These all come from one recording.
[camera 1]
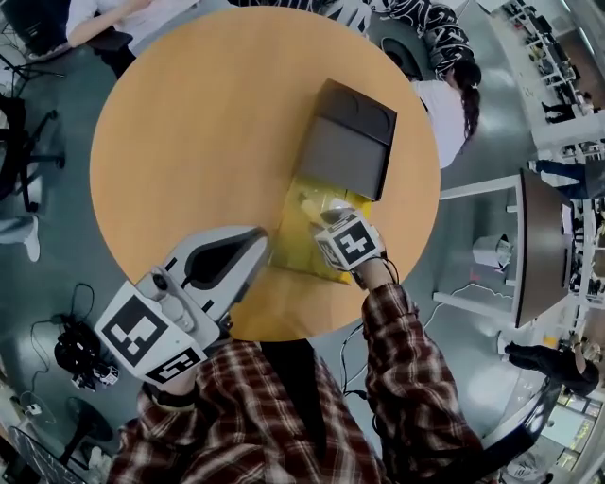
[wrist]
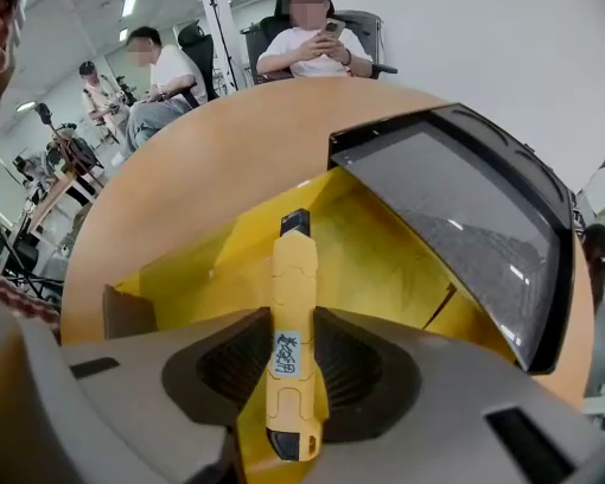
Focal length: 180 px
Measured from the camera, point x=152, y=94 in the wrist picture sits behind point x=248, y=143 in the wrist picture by 49.4 cm.
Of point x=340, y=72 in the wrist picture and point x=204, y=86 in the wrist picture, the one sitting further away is point x=204, y=86 in the wrist picture.
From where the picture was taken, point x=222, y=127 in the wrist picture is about 31.5 cm away.
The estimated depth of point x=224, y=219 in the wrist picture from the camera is 19.8 cm.
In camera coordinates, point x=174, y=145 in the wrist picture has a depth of 29.7 cm.
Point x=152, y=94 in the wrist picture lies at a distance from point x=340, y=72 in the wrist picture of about 126.5 cm.
